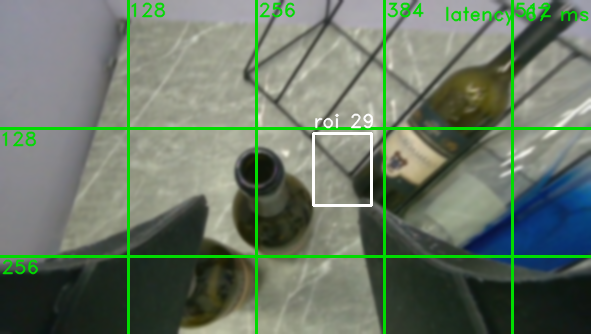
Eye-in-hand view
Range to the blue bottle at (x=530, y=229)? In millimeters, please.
319 millimetres
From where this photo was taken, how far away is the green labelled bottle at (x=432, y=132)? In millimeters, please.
342 millimetres
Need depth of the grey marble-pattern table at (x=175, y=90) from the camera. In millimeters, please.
529 millimetres
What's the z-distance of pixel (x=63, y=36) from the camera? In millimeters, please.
468 millimetres
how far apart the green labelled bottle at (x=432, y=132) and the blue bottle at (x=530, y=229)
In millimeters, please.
145 millimetres
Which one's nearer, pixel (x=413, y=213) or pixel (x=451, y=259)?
pixel (x=451, y=259)
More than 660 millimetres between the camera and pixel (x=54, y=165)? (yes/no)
no
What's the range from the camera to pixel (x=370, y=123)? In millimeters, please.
506 millimetres
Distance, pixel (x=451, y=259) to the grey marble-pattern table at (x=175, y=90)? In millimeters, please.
543 millimetres
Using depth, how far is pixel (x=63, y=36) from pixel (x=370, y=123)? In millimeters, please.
510 millimetres
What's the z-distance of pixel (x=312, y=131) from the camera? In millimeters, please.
501 millimetres
